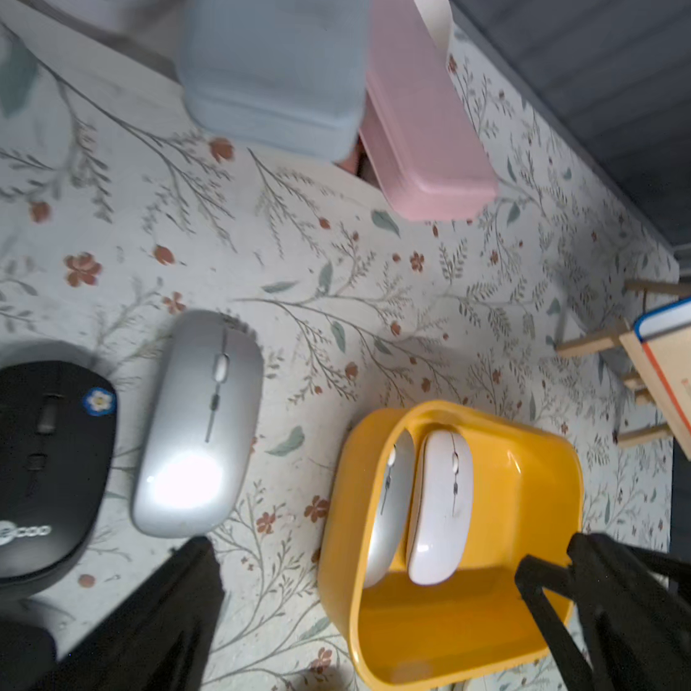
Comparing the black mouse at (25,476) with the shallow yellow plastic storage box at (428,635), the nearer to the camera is the black mouse.
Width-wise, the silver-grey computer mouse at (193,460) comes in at 5.3 centimetres.
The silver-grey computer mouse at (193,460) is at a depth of 22.4 centimetres.
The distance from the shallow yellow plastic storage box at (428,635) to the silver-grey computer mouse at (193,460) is 20.8 centimetres.
